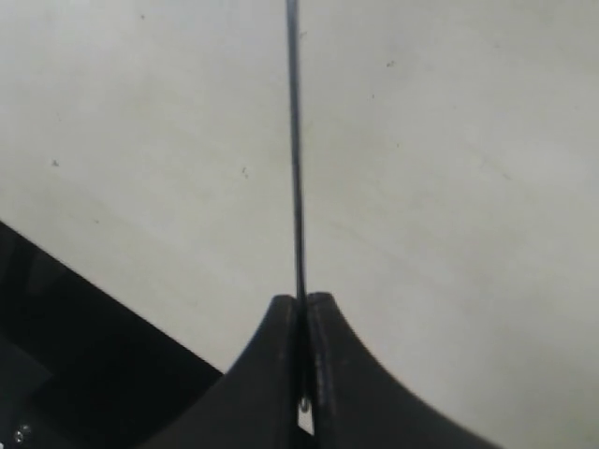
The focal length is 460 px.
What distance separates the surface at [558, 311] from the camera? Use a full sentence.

The distance from the camera to the surface at [558, 311] comes out to 7.3 inches.

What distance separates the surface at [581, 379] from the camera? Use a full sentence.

The surface at [581, 379] has a depth from the camera of 7.4 inches.

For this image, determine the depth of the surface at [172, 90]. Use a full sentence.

The photo places the surface at [172, 90] at a depth of 8.6 inches.

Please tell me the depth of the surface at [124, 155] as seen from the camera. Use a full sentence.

The estimated depth of the surface at [124, 155] from the camera is 9.2 inches.

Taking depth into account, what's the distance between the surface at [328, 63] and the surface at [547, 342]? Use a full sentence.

A straight line from the surface at [328, 63] to the surface at [547, 342] would be 5.7 inches long.

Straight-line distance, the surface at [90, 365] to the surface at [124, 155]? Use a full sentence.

Between the surface at [90, 365] and the surface at [124, 155], the distance is 5.5 inches.

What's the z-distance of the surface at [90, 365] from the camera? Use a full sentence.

The z-distance from the camera to the surface at [90, 365] is 11.3 inches.

